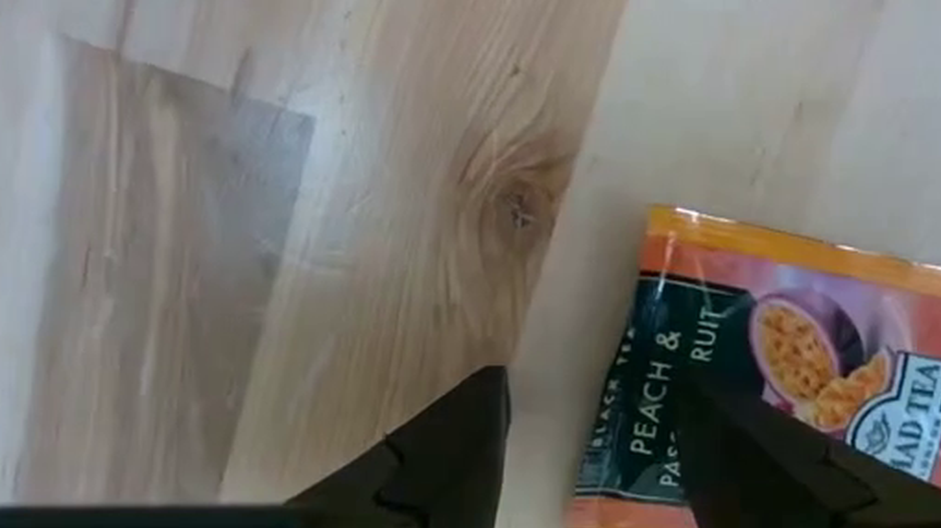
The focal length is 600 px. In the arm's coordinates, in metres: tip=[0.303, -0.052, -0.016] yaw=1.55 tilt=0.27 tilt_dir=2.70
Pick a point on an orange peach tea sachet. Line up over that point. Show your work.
Orange peach tea sachet: pixel (862, 336)
Going straight down, the gripper lands at: (591, 394)
Error right in the image ≈ 0.045 m
Error up in the image ≈ 0.012 m
Image right, in the arm's axes = (cos(yaw), sin(yaw)) = (cos(1.55), sin(1.55)) = (0.021, 1.000)
Image up, in the arm's axes = (-sin(yaw), cos(yaw)) = (-1.000, 0.021)
Move = error right · image right + error up · image up = 0.045 · (0.021, 1.000) + 0.012 · (-1.000, 0.021) = (-0.011, 0.045) m
Goal = tip + move = (0.303, -0.052) + (-0.011, 0.045) = (0.292, -0.007) m
Length of the move = √((-0.011)² + 0.045²) = 0.046 m
Already lined up (within 0.02 m)? 0.046 ≥ 0.02, so no
